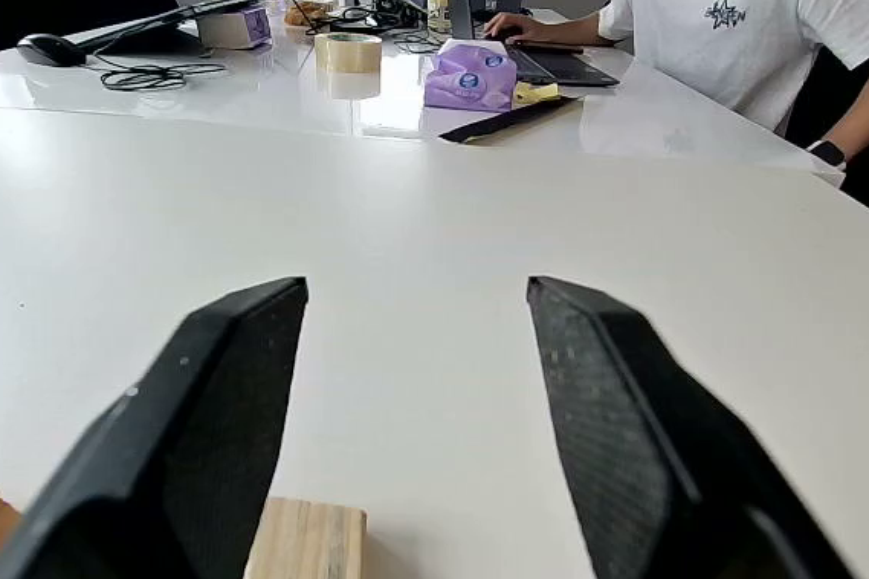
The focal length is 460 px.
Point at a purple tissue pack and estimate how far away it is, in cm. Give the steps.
Pixel: (475, 78)
Endpoints: (430, 74), (515, 81)
Apparent size = √((515 − 430)² + (81 − 74)²) = 85 px
Actual size ≈ 10.8 cm
Distance from the camera = focal length × actual size ÷ apparent size = 460 × 10.8 ÷ 85 = 58.4 cm
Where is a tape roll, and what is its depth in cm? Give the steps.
Pixel: (342, 51)
Endpoints: (316, 52), (381, 52)
Apparent size = 381 − 316 = 65 px
Actual size ≈ 10.2 cm
Distance from the camera = focal length × actual size ÷ apparent size = 460 × 10.2 ÷ 65 = 72.2 cm
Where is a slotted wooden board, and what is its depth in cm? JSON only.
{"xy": [306, 558], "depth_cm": 13.5}
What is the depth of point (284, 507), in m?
0.14
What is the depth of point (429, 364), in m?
0.23
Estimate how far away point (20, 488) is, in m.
0.16
